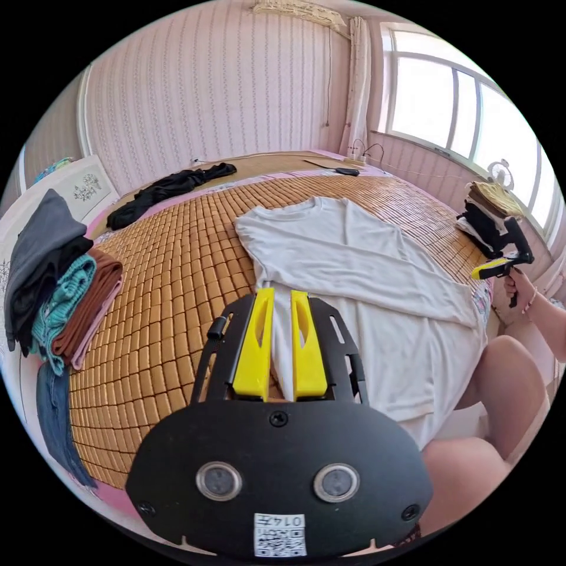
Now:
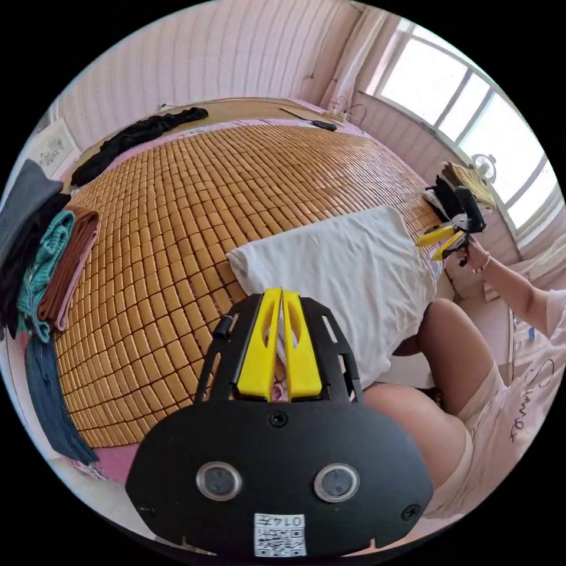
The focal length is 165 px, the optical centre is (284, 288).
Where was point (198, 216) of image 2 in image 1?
[222, 276]
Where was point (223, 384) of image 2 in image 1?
on the gripper
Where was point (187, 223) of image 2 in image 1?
[210, 284]
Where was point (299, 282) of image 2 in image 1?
hidden
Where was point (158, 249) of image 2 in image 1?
[178, 311]
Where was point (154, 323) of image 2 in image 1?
[165, 393]
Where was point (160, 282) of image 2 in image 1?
[176, 349]
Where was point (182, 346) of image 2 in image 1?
hidden
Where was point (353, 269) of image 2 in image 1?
[402, 332]
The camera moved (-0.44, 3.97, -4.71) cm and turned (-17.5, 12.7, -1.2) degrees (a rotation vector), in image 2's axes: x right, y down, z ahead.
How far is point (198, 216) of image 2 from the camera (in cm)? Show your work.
In image 1: (222, 276)
Lens distortion: too large to triangulate
Estimated depth: about 31.6 cm
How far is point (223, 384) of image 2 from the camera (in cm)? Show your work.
In image 1: it moves with the camera, so can't triangulate
Estimated depth: about 5.9 cm
